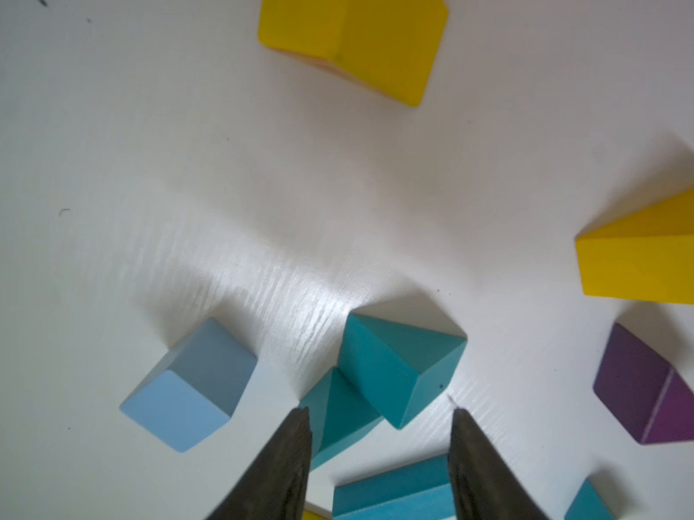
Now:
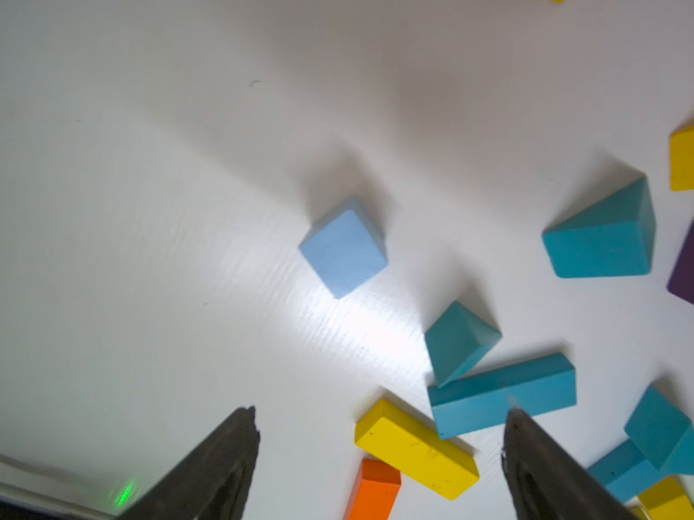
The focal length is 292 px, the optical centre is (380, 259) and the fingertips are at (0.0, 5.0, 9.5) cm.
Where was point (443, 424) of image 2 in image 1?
out of view
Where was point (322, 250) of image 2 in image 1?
[150, 408]
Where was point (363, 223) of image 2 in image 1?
[187, 381]
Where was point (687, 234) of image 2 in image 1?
[609, 336]
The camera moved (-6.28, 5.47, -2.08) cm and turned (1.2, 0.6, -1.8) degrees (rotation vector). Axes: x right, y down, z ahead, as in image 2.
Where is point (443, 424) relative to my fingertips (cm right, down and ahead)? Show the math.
In image 1: out of view, so can't triangulate
Depth ≈ 18.4 cm
Right of the camera ≈ 4.0 cm
Down from the camera ≈ 9.8 cm
Offset = (right, down, depth) - fingertips = (4.0, 9.8, 18.4) - (0.0, 5.0, 9.5) = (4.0, 4.8, 8.9) cm
Between the fingers? no
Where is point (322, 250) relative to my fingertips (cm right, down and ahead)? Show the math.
In image 1: (150, 408)
Lens distortion: small
With the camera's turn undone = (150, 408) rotated by (-1.2, -0.6, 1.8) degrees = (138, 410)
Parallax in x = 138 - 322 = -184 px
Pixels from centre = 138 - 380 = -242 px
Depth = (focal length * move right - pixels from centre * move ahead) / parallax = (292 * (-6.28) - (-242) * (-2.08)) / (-184) = (-1833.76 - 503.36) / (-184) = -2337.12 / (-184) = 12.7 cm
Right of the camera = (x - centre x) * depth / focal length = (322 - 380) * 12.7 / 292 = -2.5 cm
Down from the camera = (y - centre y) * depth / focal length = (250 - 259) * 12.7 / 292 = -0.4 cm
Offset = (right, down, depth) - fingertips = (-2.5, -0.4, 12.7) - (0.0, 5.0, 9.5) = (-2.5, -5.4, 3.2) cm
Between the fingers? no
